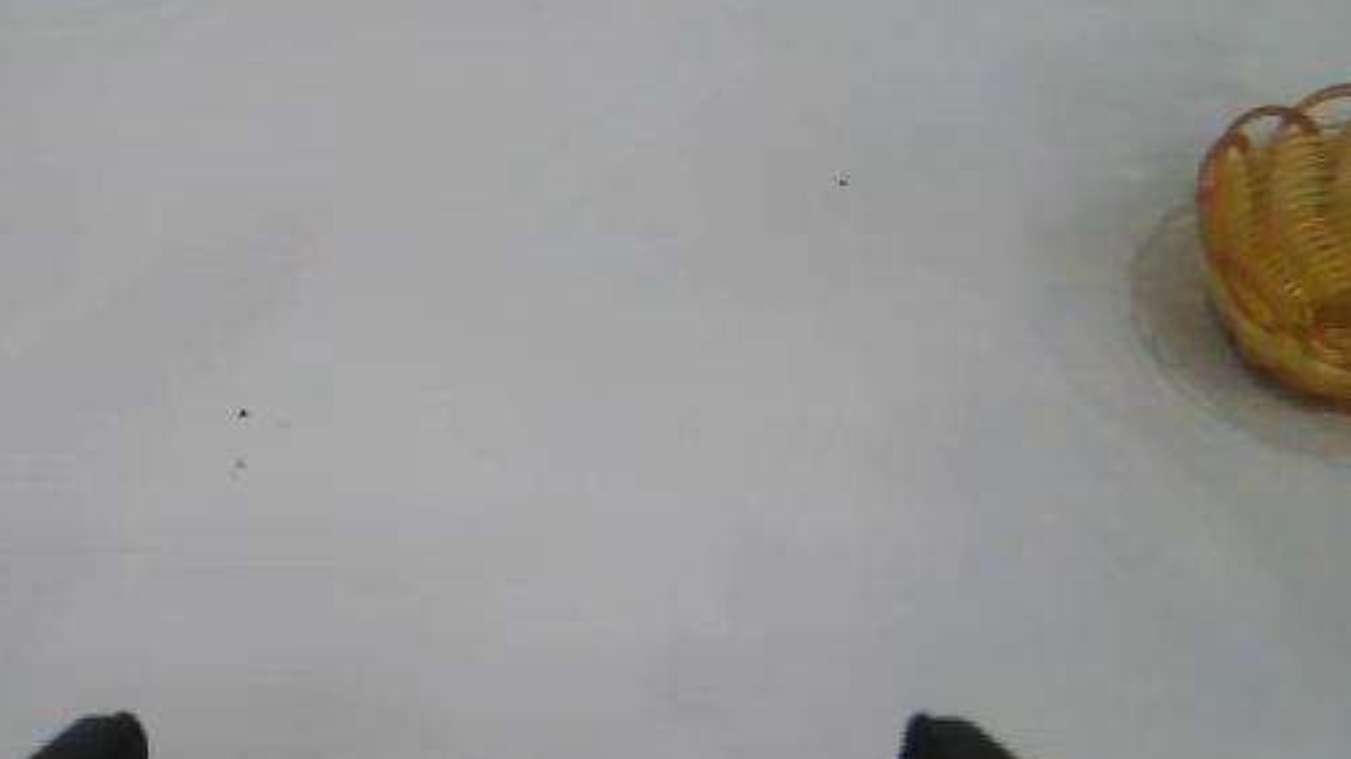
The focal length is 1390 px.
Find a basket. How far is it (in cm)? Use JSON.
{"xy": [1287, 173], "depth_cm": 42.9}
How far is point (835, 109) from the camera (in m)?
0.509
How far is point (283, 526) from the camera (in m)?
0.404
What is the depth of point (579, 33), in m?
0.531
